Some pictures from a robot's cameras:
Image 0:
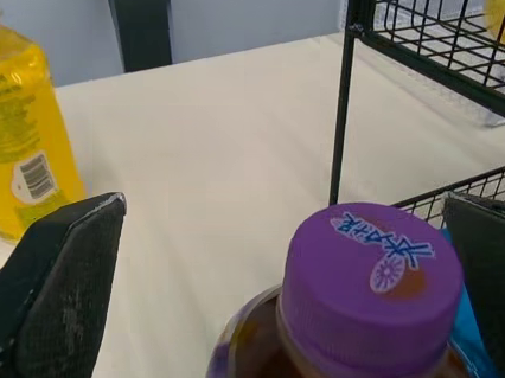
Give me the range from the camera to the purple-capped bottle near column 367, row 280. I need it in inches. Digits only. 2.9
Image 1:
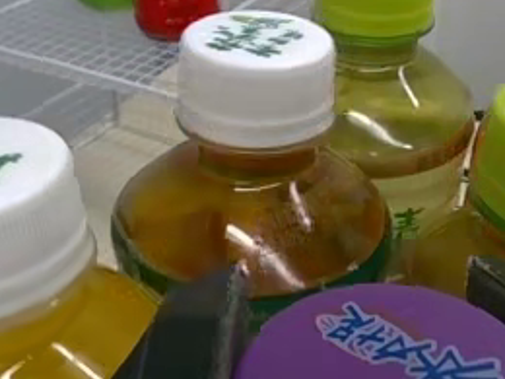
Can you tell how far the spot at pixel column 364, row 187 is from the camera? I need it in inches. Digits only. 6.7
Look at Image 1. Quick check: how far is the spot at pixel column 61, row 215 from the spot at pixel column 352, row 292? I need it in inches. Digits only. 1.9
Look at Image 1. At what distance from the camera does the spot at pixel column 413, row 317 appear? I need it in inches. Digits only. 3.0
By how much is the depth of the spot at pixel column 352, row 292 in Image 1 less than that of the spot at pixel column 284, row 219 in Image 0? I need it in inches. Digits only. 9.2
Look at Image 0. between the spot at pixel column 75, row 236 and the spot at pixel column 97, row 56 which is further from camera spot at pixel column 97, row 56
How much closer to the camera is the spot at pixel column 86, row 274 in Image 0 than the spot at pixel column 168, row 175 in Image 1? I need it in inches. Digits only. 3.3
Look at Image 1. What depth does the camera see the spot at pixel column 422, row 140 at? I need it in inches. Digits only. 7.9
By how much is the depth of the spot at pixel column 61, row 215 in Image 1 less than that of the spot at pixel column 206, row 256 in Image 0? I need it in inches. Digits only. 7.1
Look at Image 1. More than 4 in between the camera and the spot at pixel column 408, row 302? No
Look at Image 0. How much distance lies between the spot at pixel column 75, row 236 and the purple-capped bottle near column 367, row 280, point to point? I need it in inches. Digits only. 1.8
